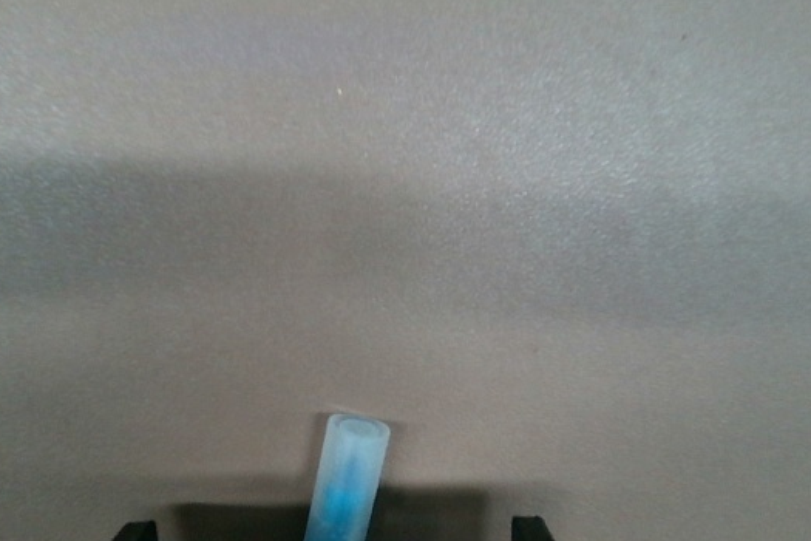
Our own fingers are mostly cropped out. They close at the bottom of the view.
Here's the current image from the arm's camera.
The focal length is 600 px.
Question: In the gripper's own coordinates, how far up or down is the blue marker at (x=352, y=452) from its approach axis, in centimeters?
Answer: up: 2.8 cm

Question: what's the side-to-side gap from the fingers to the blue marker
Answer in centimeters.
Answer: right: 0.5 cm

